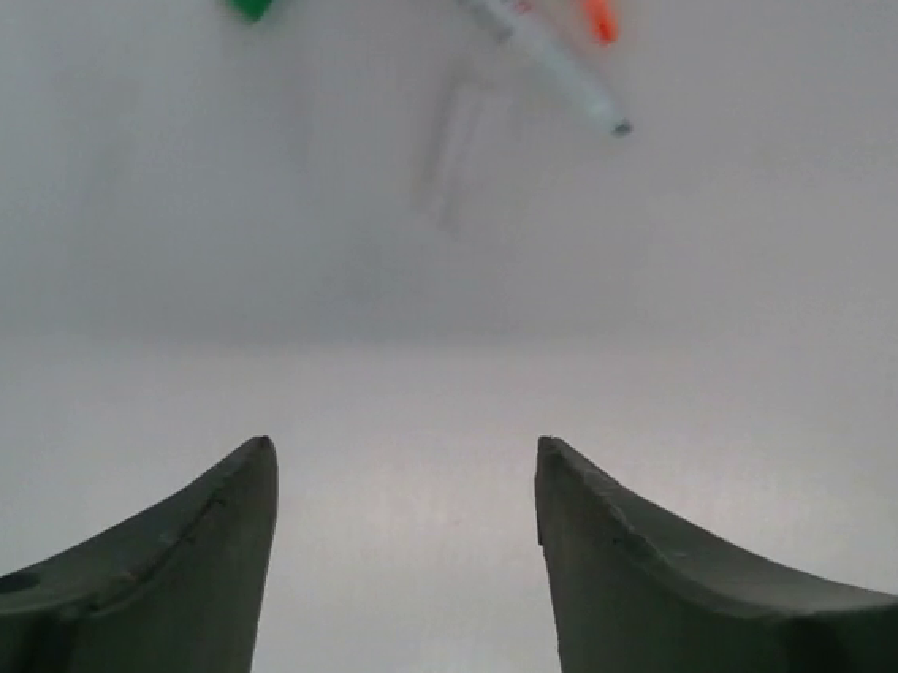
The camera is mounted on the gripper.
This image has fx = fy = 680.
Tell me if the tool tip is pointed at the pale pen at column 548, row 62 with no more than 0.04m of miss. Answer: no
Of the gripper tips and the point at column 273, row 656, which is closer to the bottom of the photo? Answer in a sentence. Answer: The point at column 273, row 656 is closer to the bottom edge than the gripper tips.
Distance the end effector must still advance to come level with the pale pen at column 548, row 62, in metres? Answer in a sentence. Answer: For the fingertips to be even with the pale pen at column 548, row 62, the arm must advance 0.105m.
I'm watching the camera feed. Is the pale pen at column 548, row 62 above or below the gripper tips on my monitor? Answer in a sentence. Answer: The pale pen at column 548, row 62 appears above the gripper tips in the photo.
